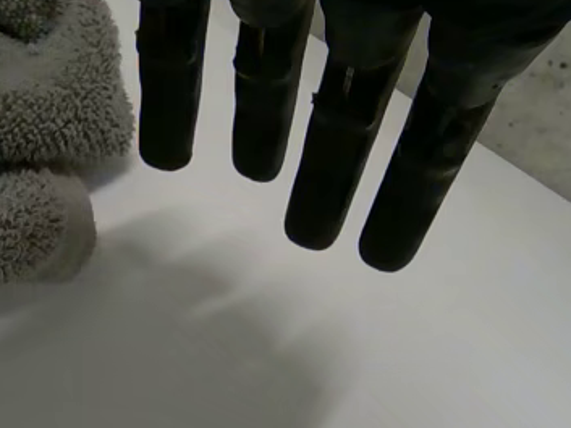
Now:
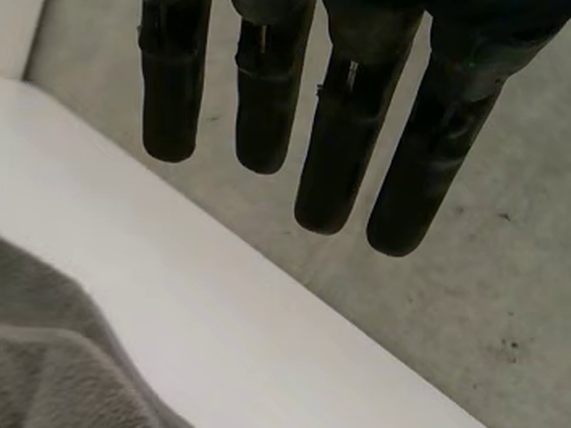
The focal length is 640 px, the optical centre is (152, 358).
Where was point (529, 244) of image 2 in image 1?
out of view
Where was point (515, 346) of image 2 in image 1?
[564, 67]
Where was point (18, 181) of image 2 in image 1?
out of view
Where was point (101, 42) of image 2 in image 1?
out of view
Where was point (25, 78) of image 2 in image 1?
out of view
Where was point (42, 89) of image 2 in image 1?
out of view
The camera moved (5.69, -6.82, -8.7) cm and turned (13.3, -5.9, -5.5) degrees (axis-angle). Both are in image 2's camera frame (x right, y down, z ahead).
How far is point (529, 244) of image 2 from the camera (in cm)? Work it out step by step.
Same point in image 1: out of view, so can't triangulate
Depth by eye ≈ 55.9 cm
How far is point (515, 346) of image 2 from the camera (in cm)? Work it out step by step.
Same point in image 1: (564, 67)
Lens distortion: too large to triangulate
Depth by eye ≈ 57.9 cm
